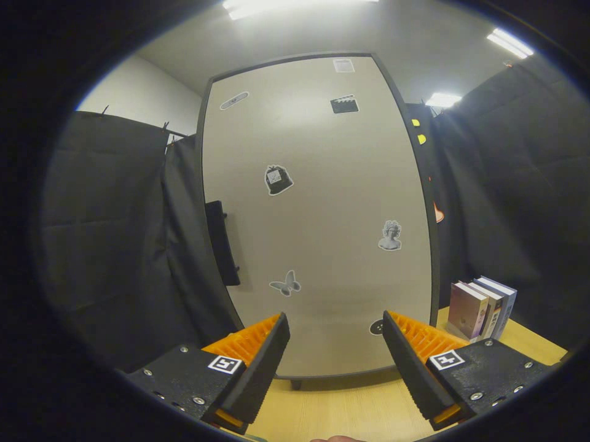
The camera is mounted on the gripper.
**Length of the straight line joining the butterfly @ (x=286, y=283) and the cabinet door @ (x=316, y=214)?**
13.6 cm

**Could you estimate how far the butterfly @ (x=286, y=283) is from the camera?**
30.6 cm

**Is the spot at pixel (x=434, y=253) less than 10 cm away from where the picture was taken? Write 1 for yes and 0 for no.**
0

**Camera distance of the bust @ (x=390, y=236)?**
27.5 cm

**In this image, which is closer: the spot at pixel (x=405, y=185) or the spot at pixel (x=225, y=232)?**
the spot at pixel (x=405, y=185)

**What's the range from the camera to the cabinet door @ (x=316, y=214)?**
29.4 cm

